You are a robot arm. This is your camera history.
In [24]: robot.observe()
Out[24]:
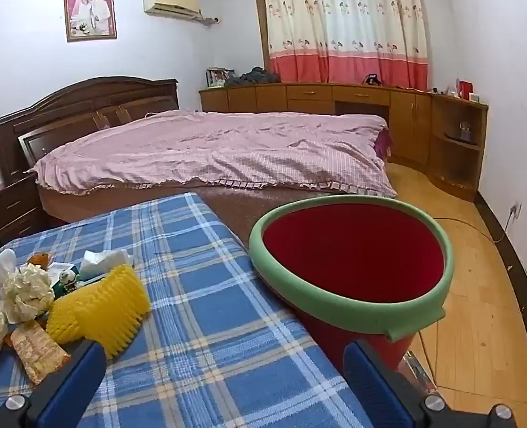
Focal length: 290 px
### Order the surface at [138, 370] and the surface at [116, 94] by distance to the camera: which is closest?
The surface at [138, 370]

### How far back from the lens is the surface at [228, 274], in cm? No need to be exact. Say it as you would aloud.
Thirty-one centimetres

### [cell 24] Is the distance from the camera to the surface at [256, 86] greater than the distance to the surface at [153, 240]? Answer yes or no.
Yes

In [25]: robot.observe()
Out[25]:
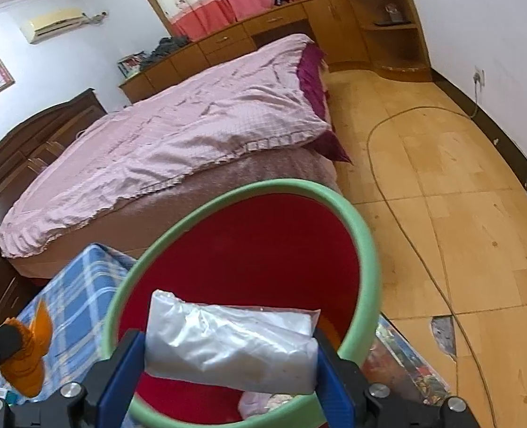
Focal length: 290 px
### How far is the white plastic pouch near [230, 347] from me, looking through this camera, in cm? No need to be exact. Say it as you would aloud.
Ten centimetres

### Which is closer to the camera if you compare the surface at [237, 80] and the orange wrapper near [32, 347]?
The orange wrapper near [32, 347]

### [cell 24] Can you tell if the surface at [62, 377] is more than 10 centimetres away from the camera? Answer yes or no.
No

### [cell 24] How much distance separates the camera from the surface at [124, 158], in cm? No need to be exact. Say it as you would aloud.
One hundred twenty-eight centimetres

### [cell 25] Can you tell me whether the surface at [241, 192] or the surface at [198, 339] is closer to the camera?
The surface at [198, 339]

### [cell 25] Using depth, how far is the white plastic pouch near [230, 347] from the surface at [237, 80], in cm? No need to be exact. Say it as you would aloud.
One hundred twenty-four centimetres

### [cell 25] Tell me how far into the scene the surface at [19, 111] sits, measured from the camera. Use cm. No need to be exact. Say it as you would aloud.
One hundred seventy-nine centimetres

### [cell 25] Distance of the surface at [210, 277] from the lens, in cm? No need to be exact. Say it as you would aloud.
Thirty-four centimetres

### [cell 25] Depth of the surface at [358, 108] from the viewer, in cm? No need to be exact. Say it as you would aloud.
One hundred seventy-four centimetres

